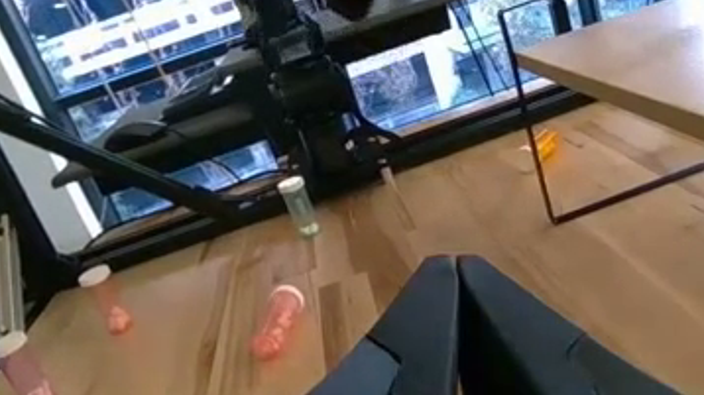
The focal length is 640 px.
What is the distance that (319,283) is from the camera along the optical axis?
0.568 m

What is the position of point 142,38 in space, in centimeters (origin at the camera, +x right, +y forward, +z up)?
(-109.3, 342.8, 83.9)

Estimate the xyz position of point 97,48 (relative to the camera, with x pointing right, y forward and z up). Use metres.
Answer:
(-1.327, 3.435, 0.786)

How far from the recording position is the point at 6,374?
523 mm

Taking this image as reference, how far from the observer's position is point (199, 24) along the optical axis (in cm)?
341.9

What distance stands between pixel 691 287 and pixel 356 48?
2.680ft

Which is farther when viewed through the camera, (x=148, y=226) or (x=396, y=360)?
(x=148, y=226)

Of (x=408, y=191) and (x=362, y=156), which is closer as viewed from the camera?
(x=408, y=191)

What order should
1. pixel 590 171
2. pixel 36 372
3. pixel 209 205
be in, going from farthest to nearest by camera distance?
pixel 209 205 > pixel 590 171 > pixel 36 372

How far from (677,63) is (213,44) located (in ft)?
10.994

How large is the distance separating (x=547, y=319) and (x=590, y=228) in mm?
449

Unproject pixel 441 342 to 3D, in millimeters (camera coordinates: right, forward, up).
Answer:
(10, 74, -17)

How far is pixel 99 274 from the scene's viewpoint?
2.196 feet

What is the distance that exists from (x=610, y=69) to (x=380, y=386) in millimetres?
333

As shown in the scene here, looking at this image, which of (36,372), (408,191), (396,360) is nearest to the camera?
(396,360)

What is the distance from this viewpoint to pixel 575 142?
0.669m

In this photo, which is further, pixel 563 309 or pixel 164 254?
pixel 164 254

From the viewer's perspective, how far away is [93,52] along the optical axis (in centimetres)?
343.8

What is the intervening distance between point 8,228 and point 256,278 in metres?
0.312

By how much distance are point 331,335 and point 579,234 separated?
20.7cm

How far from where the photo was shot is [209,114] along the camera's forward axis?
1129 millimetres

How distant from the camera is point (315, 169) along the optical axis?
2.497 feet

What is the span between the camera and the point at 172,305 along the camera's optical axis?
628 millimetres
